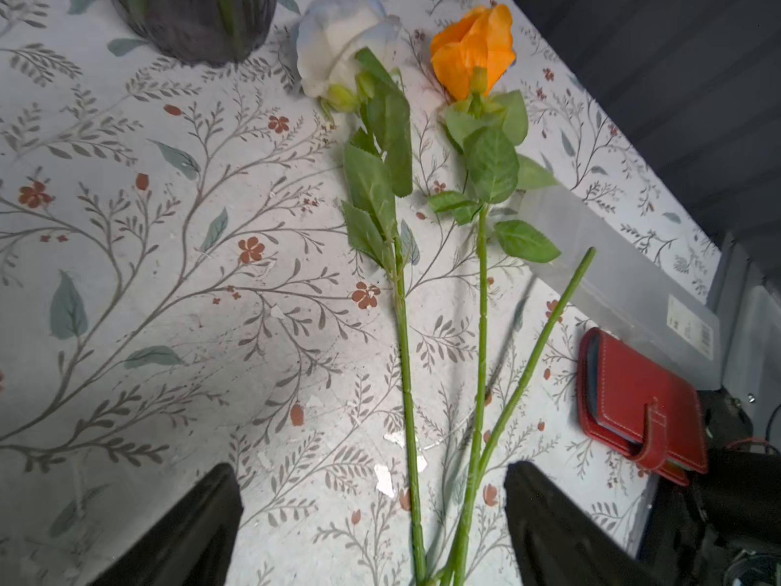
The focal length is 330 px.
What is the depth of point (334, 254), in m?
0.212
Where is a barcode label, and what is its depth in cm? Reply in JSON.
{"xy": [683, 322], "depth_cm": 27.4}
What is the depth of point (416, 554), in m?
0.179
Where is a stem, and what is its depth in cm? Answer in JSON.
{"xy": [400, 275], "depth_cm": 21.1}
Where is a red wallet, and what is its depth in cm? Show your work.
Position in the image: (638, 406)
Endpoints: (577, 372), (705, 450)
Size in pixels = sqrt((705 - 577)^2 + (450 - 372)^2) = 150 px
Actual size: about 11.0 cm
Depth = focal length * actual size / size in pixels = 330 * 11.0 / 150 = 24.2 cm
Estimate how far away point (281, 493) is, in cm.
16.7
